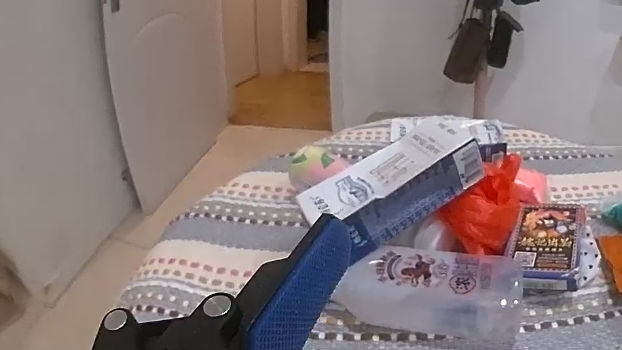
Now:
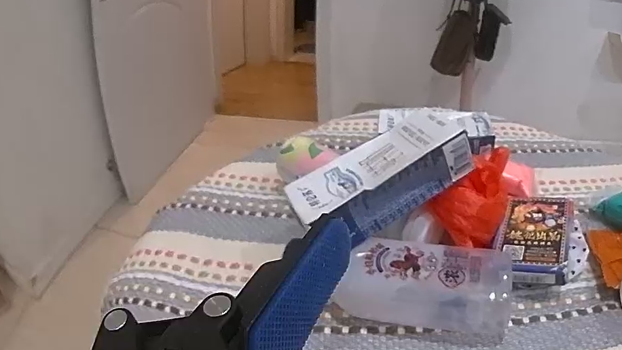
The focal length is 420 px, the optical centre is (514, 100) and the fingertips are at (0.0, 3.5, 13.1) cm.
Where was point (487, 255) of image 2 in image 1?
[497, 262]
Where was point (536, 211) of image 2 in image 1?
[547, 218]
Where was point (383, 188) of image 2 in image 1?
[394, 196]
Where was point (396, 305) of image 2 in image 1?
[407, 312]
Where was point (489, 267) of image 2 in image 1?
[500, 273]
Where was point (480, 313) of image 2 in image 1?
[490, 319]
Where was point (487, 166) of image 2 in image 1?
[498, 174]
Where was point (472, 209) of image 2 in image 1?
[482, 216]
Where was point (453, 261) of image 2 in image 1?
[464, 268]
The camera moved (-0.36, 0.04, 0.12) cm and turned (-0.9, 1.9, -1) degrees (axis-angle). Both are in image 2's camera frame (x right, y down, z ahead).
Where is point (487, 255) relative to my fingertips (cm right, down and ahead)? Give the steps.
Same point in image 1: (497, 262)
Lens distortion: small
Without the rotation = (497, 262) rotated by (0.9, -1.9, 1) degrees = (480, 254)
Shift in x = 480 − 487 = -7 px, too small to triangulate
Estimated depth ≈ 26.5 cm
Right of the camera ≈ -1.8 cm
Down from the camera ≈ 10.3 cm
From the fingertips = (right, down, depth) − fingertips = (-1.8, 10.3, 26.5) − (0.0, 3.5, 13.1) = (-1.8, 6.8, 13.4) cm
Would the fingertips close on that exact spot? no
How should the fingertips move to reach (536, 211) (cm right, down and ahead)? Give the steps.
Same point in image 1: (547, 218)
Lens distortion: small
Without the rotation = (547, 218) rotated by (0.9, -1.9, 1) degrees = (531, 211)
Shift in x = 531 − 536 = -5 px, too small to triangulate
Estimated depth ≈ 34.8 cm
Right of the camera ≈ 1.8 cm
Down from the camera ≈ 9.4 cm
From the fingertips = (right, down, depth) − fingertips = (1.8, 9.4, 34.8) − (0.0, 3.5, 13.1) = (1.8, 5.9, 21.7) cm
Would the fingertips close on that exact spot? no
